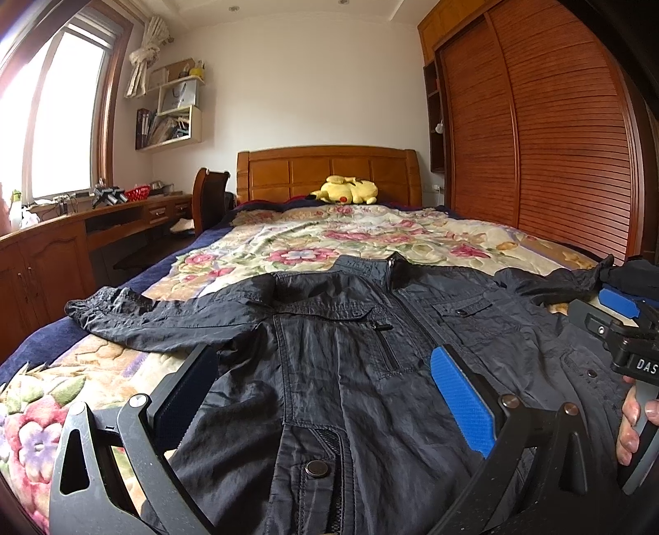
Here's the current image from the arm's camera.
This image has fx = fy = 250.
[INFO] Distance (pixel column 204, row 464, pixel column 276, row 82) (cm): 228.6
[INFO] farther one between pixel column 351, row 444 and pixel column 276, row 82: pixel column 276, row 82
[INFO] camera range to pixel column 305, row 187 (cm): 182.2
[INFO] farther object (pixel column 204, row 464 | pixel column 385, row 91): pixel column 385, row 91
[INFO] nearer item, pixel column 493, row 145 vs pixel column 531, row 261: pixel column 531, row 261
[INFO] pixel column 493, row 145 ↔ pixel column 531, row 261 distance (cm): 90.8
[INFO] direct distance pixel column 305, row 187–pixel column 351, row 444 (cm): 184.5
